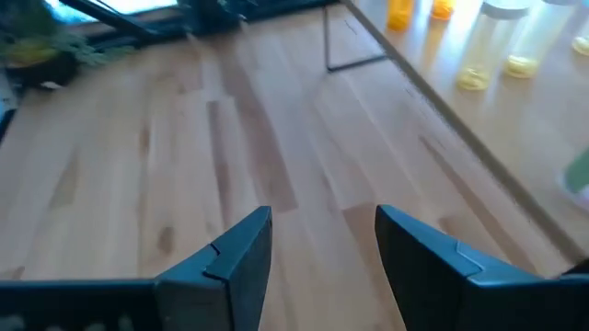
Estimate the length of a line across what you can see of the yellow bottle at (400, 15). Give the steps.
Physical span ≈ 2.1 cm
Endpoints: (388, 14), (411, 16)
Span in pixels = √((411 - 388)² + (16 - 14)²) = 23 px
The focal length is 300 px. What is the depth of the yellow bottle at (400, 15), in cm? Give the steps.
Distance = focal length · physical span / span in pixels = 300 · 2.1 / 23 = 27.4 cm
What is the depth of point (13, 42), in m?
0.477
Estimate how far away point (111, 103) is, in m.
0.487
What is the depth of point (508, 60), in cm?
22.9
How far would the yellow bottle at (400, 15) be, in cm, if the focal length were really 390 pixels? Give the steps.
Distance = focal length · physical span / span in pixels = 390 · 2.1 / 23 = 35.6 cm
